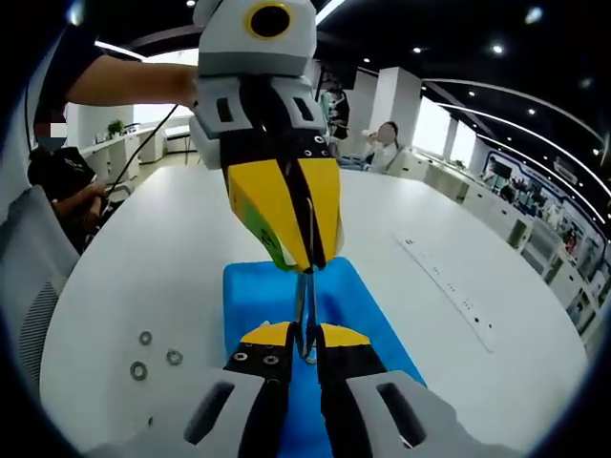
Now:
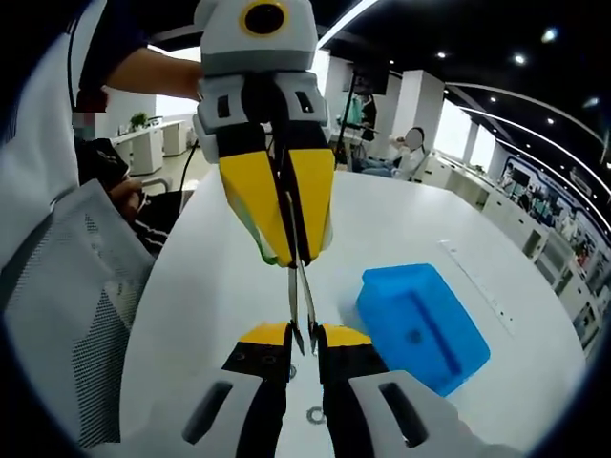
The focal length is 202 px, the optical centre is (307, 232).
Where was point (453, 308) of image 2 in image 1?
[376, 324]
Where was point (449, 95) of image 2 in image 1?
[427, 92]
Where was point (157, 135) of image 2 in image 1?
[132, 142]
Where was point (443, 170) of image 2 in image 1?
[420, 165]
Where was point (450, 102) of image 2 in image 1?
[428, 99]
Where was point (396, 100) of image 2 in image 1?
[372, 99]
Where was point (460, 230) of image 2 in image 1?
[425, 219]
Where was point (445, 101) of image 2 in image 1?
[423, 98]
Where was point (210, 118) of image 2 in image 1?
moved
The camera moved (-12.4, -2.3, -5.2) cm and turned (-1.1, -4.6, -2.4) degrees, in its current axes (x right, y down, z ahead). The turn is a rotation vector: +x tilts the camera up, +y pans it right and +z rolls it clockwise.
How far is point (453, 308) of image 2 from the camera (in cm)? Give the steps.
Same point in image 1: (376, 324)
Lens distortion: too large to triangulate
Depth ≈ 19.6 cm
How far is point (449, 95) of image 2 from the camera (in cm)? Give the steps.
Same point in image 1: (427, 92)
Lens distortion: too large to triangulate
Depth ≈ 302.4 cm
